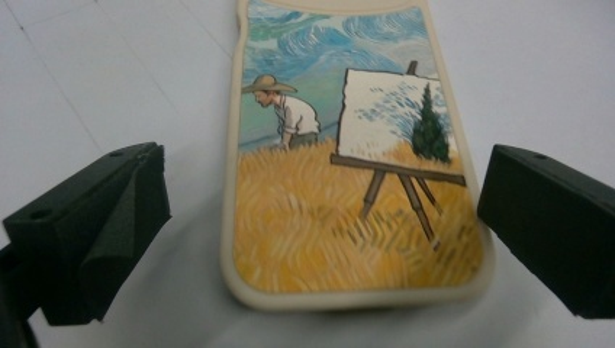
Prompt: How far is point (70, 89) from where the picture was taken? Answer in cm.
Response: The camera is 12.1 cm from point (70, 89).

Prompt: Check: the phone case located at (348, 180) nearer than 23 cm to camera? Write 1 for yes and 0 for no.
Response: 1

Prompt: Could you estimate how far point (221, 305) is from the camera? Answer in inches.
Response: It's about 3.7 in away.

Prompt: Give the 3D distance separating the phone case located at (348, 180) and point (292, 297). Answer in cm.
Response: ~3.8 cm

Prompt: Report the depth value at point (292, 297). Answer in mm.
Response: I'd estimate 85 mm.

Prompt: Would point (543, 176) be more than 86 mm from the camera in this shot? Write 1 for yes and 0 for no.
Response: 0

